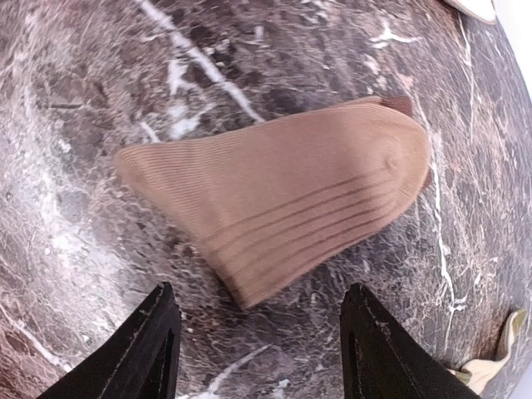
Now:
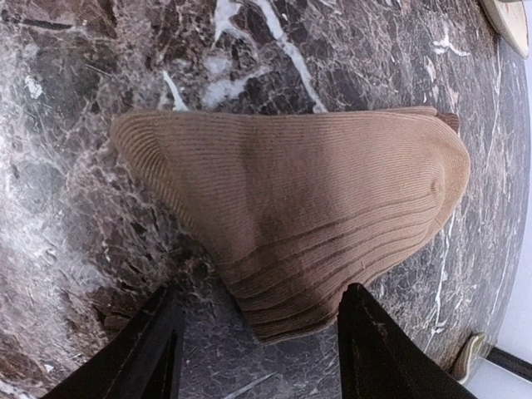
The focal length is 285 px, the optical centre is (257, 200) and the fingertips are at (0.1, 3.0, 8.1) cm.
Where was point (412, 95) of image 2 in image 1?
[354, 91]
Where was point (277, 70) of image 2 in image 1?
[221, 103]
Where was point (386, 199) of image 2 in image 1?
[336, 180]
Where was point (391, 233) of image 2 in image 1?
[351, 209]
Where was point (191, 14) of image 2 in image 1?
[155, 81]
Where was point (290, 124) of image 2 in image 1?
[229, 138]
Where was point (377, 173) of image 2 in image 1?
[320, 160]
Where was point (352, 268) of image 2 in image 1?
[311, 239]
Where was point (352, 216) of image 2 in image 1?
[301, 198]
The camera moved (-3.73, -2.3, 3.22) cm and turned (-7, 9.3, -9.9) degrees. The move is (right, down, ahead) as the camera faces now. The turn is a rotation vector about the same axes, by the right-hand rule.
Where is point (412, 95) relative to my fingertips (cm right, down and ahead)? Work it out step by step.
Match in image 1: (354, 91)
Lens distortion: too large to triangulate
Depth ≈ 13.3 cm
Right of the camera ≈ 8.5 cm
Down from the camera ≈ -5.7 cm
Offset = (right, down, depth) − fingertips = (8.5, -5.7, 13.3) − (0.1, 3.0, 8.1) = (8.4, -8.7, 5.2) cm
Between the fingers? no
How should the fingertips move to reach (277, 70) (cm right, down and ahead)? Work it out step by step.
Match in image 1: (221, 103)
Lens distortion: small
With the camera's turn undone = (221, 103) rotated by (7, -9.3, 9.9) degrees = (192, 49)
Shift in x = 192 − 277 = -85 px
Pixels from centre = 192 − 257 = -65 px
Depth = (focal length × move right − pixels from centre × move ahead) / shift = (285 × (-3.73) − (-65) × 3.22) / (-85) = (-1063.05 − (-209.3)) / (-85) = -853.75 / (-85) = 10.0 cm
Right of the camera ≈ 0.7 cm
Down from the camera ≈ -4.9 cm
Offset = (right, down, depth) − fingertips = (0.7, -4.9, 10.0) − (0.1, 3.0, 8.1) = (0.6, -7.9, 1.9) cm
Between the fingers? no
